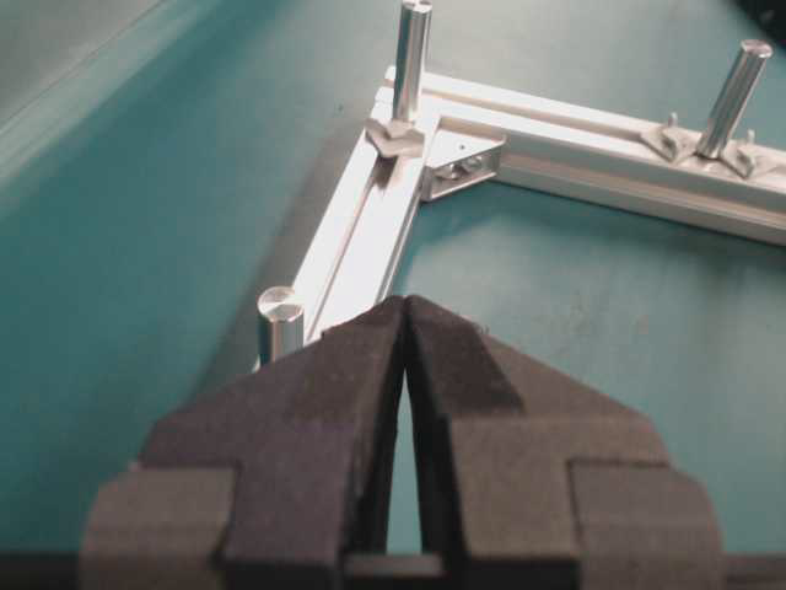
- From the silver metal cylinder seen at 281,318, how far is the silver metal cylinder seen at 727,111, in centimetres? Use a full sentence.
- The direct distance between the silver metal cylinder seen at 281,318 and the silver metal cylinder seen at 727,111 works out to 24.1 centimeters.
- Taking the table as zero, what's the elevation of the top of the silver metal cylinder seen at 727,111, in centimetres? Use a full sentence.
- Measured up from the table, the highest point of the silver metal cylinder seen at 727,111 is at 8.3 centimeters.
